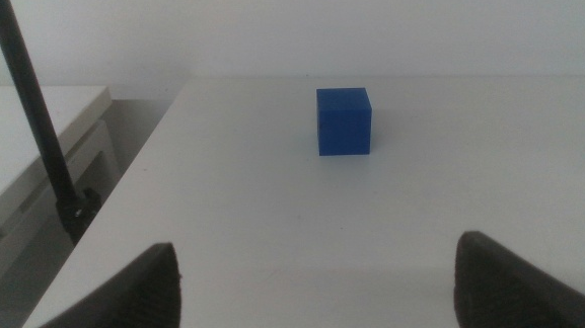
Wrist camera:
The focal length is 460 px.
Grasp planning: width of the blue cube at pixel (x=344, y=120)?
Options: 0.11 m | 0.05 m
0.05 m
